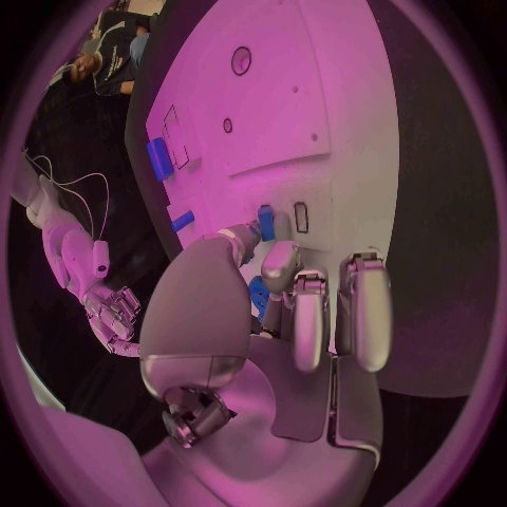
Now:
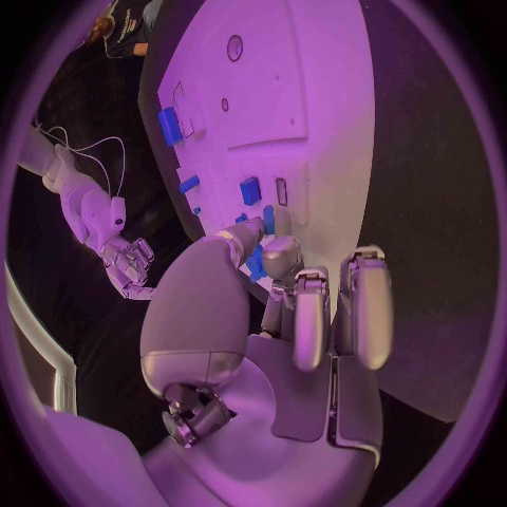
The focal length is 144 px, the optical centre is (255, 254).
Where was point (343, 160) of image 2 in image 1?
[369, 174]
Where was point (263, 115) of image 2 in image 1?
[278, 132]
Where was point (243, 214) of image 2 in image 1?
hidden
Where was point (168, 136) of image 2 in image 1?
[158, 169]
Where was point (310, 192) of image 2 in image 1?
[333, 214]
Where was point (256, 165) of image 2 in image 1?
[267, 191]
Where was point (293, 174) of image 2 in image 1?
[316, 196]
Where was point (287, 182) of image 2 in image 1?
[309, 205]
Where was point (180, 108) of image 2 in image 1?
[171, 136]
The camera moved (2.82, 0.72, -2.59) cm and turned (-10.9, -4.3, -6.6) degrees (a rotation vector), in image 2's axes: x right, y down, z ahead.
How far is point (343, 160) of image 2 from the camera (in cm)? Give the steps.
Match in image 1: (369, 174)
Lens distortion: too large to triangulate
Depth ≈ 9.0 cm
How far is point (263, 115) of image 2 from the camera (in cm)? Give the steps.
Match in image 1: (278, 132)
Lens distortion: too large to triangulate
Depth ≈ 10.7 cm
